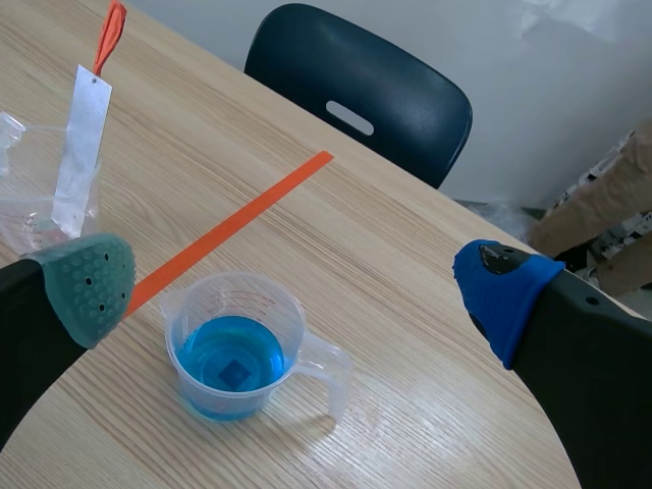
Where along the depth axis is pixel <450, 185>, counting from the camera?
~160.0 centimeters

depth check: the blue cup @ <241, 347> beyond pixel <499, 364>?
Nope

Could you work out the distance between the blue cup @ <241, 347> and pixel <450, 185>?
~142.0 centimeters

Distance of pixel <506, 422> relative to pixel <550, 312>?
~34.7 centimeters

